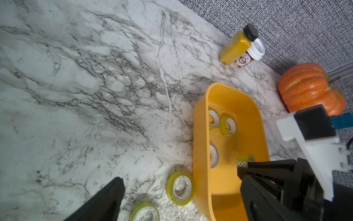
**Question:** Starting from the current fingertip position, how should the arm move in the gripper frame to reach the roll at (169, 189) (centimetres)? Round it. Number only. Use signs: + is left and down and forward.
**Answer:** 2, 10, 6

